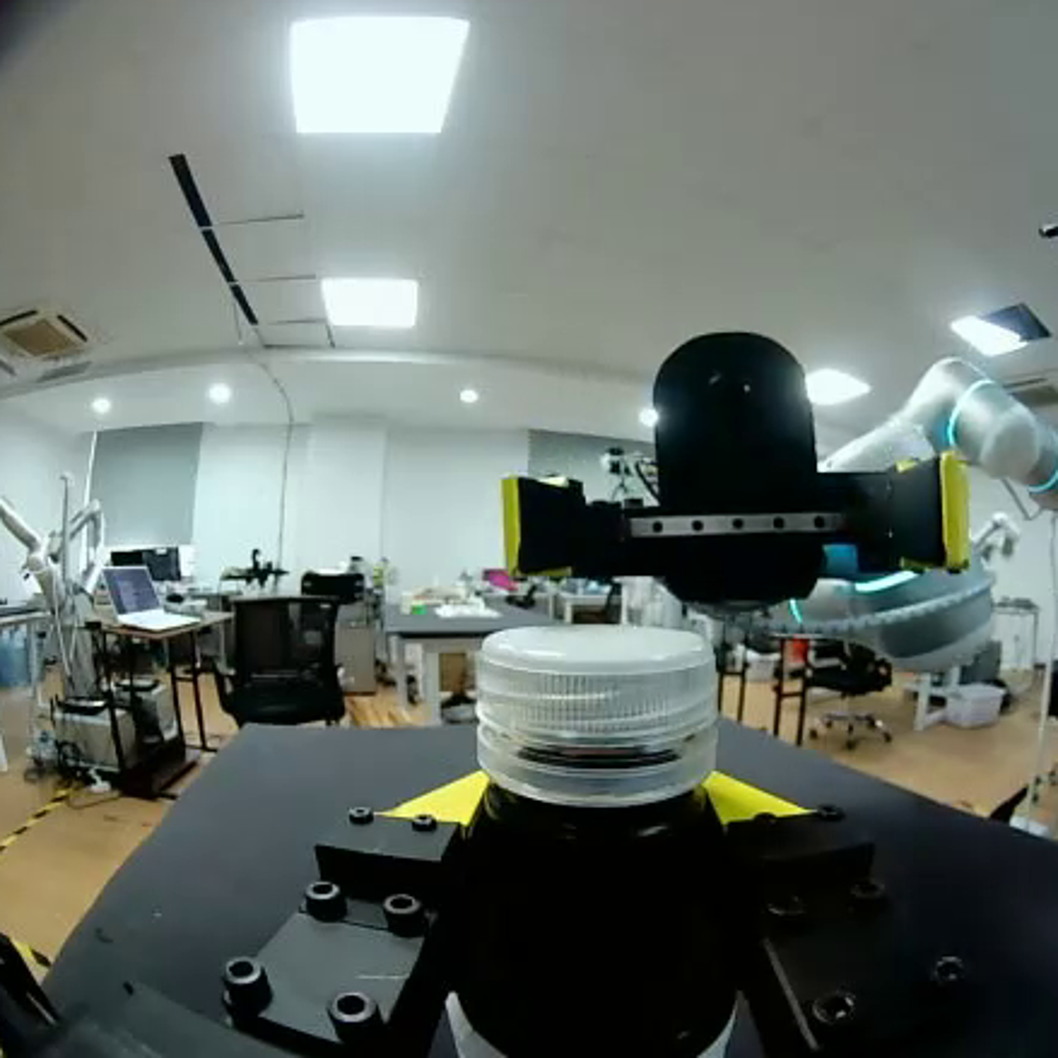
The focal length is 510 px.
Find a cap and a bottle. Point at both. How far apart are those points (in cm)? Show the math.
Cap: at (596, 714), depth: about 7.9 cm
Bottle: at (591, 943), depth: about 7.2 cm
Gap in the image plane: about 4.2 cm
Depth gap = 7.9 - 7.2 = 0.7 cm
Distance = sqrt(gap in the image plane^2 + depth gap^2) = sqrt(4.2^2 + 0.7^2) = 4.3 cm
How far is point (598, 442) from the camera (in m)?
5.069
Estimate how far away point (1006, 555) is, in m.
3.210
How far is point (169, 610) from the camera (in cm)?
180.5
